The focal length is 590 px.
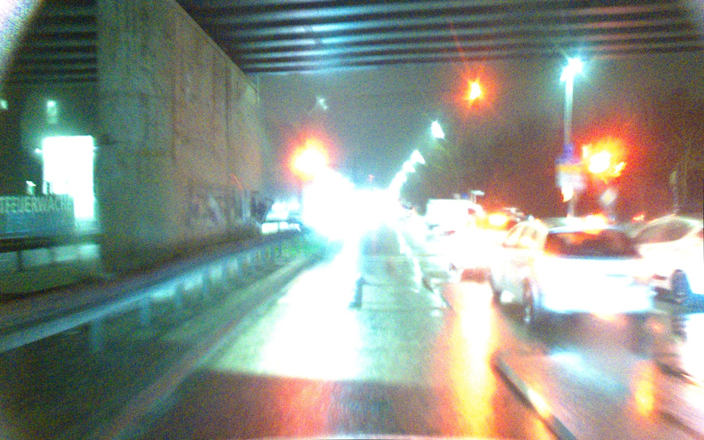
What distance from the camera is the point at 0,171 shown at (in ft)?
192

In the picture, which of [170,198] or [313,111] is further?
[313,111]

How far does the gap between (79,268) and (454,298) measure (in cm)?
970

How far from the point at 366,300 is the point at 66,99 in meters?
56.9

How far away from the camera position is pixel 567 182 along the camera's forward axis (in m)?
39.8

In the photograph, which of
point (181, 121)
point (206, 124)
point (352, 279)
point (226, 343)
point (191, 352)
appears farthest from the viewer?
point (352, 279)

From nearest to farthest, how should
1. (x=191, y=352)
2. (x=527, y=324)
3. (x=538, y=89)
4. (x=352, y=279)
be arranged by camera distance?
1. (x=191, y=352)
2. (x=527, y=324)
3. (x=352, y=279)
4. (x=538, y=89)

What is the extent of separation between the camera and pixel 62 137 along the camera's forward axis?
191 feet

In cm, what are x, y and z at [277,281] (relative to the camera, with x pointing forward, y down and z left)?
(1139, 119, 156)

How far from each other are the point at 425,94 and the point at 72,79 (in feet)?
41.5

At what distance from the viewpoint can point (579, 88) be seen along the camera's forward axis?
39.0 meters

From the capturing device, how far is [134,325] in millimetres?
7079

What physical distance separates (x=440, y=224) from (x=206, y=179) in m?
25.1

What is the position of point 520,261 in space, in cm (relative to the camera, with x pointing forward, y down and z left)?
(883, 64, -243)

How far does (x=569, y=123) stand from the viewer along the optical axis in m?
39.2

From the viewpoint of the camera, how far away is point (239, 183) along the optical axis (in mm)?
14390

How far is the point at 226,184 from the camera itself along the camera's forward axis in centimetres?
1295

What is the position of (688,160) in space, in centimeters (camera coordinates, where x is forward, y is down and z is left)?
(4960, -449, -2768)

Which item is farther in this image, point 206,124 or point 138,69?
point 206,124

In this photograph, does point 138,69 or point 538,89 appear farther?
point 538,89

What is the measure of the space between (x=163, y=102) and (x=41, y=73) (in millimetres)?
9764

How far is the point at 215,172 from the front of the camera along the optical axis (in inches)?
481

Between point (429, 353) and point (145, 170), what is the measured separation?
5.41 m
